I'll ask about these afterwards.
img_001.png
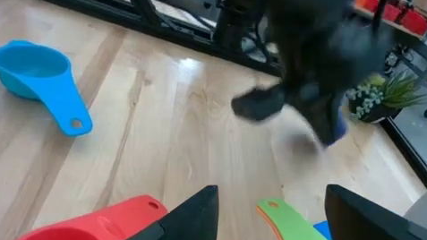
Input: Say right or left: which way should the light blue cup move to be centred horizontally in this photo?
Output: right
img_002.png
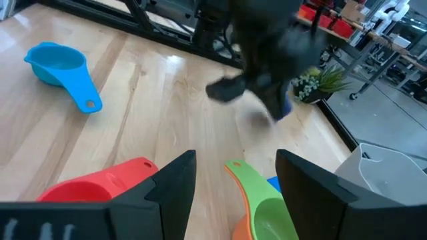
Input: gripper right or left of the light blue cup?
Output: right
